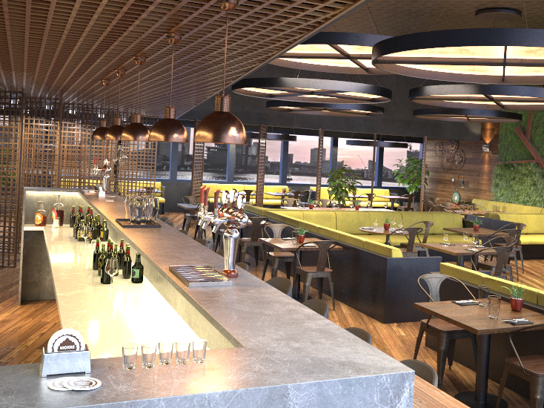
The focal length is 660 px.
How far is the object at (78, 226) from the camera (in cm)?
711.5
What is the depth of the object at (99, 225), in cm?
733.7
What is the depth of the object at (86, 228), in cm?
716.5
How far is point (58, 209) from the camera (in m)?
8.02
